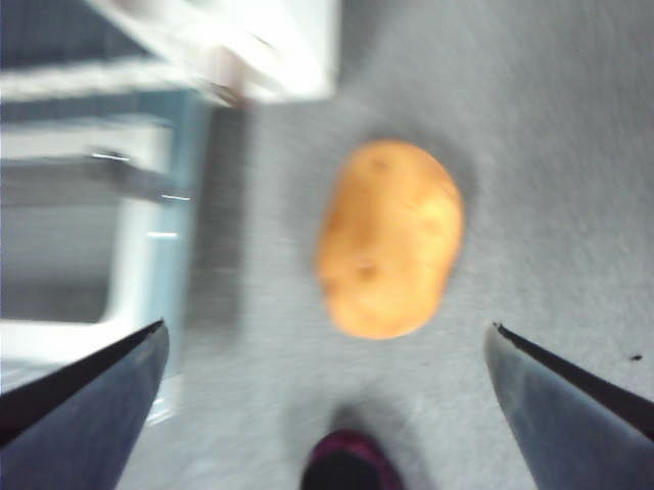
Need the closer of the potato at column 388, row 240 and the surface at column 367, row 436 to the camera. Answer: potato at column 388, row 240
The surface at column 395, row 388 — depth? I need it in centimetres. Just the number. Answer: 24.0
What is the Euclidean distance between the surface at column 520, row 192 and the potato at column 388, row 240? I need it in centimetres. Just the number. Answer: 8.8
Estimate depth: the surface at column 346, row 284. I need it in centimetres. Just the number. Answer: 20.0
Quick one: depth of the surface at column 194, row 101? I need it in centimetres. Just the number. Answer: 24.3
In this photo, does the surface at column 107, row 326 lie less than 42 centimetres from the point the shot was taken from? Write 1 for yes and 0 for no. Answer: 1
